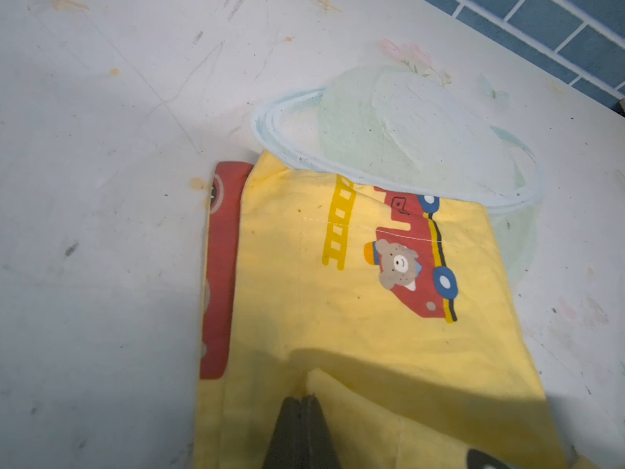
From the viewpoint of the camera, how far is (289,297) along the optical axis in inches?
4.52

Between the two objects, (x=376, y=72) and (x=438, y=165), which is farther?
(x=376, y=72)

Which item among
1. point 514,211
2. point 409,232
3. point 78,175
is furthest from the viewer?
point 514,211

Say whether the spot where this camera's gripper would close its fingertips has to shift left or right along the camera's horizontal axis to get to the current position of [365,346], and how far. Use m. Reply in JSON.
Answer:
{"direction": "right", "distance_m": 0.028}

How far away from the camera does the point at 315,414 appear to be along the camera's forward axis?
3.11 inches

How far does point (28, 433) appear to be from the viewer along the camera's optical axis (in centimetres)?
7.5

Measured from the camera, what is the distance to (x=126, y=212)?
11.2 cm

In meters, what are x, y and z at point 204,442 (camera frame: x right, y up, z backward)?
(-0.038, -0.069, -0.088)

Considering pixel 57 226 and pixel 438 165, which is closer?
pixel 57 226

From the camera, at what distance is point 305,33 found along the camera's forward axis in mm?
216

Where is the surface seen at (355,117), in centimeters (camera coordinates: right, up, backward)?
(3.1, 7.9, -19.5)

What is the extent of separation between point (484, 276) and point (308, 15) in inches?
9.19

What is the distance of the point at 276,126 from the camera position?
0.16m

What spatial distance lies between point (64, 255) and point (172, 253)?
0.04 meters

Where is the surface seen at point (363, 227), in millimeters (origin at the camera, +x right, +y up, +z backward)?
(28, 3, -144)

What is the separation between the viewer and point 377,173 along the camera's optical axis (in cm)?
17.8

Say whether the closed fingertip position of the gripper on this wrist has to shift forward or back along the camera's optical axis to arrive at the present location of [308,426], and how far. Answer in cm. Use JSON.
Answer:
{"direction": "back", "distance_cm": 1.9}

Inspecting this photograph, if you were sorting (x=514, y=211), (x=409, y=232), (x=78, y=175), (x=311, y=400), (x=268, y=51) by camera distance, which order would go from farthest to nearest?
(x=514, y=211)
(x=268, y=51)
(x=409, y=232)
(x=78, y=175)
(x=311, y=400)

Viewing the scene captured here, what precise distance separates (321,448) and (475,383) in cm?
10.0

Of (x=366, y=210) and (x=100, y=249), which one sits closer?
(x=100, y=249)

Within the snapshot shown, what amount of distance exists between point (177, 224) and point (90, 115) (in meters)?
0.07

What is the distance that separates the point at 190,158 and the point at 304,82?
103mm

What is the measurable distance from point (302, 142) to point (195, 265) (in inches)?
3.79

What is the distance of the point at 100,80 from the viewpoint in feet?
0.44

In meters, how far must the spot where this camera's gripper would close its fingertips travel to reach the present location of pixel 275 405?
0.01

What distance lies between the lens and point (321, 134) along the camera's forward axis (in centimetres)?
17.5

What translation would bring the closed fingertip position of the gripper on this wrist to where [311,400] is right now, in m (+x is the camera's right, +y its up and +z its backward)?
(0.004, 0.002, 0.006)
